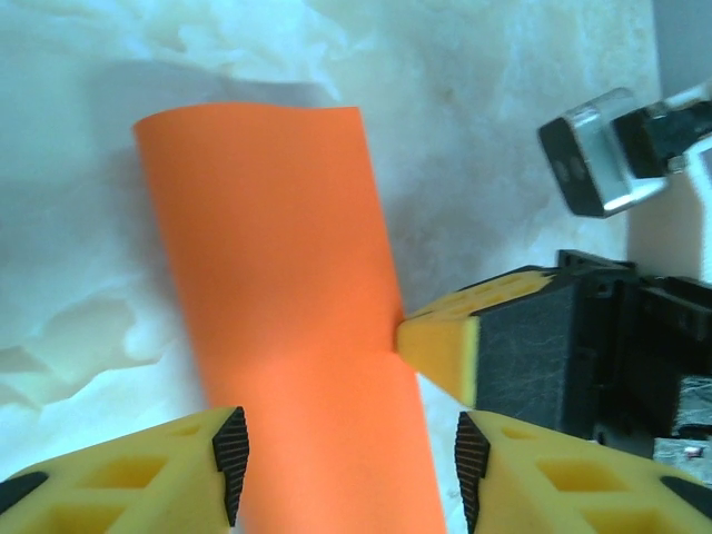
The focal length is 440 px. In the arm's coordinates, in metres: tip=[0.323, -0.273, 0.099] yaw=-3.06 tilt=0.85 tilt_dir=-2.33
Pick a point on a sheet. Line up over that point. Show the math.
Sheet: pixel (278, 277)
Where the gripper would land: (213, 381)
Gap right in the picture ≈ 0.018 m
Gap up in the picture ≈ 0.036 m
Picture right, in the arm's axes = (cos(yaw), sin(yaw)) = (cos(-3.06), sin(-3.06)) = (-0.997, -0.082)
Picture up, in the arm's axes = (-sin(yaw), cos(yaw)) = (0.082, -0.997)
Move = gap right × picture right + gap up × picture up = 0.018 × (-0.997, -0.082) + 0.036 × (0.082, -0.997) = (-0.015, -0.037) m
Target = tip + move = (0.323, -0.273) + (-0.015, -0.037) = (0.308, -0.310) m
Distance to move = √((-0.015)² + (-0.037)²) = 0.040 m
Already lined up (within 0.02 m)? 0.040 ≥ 0.02, so no
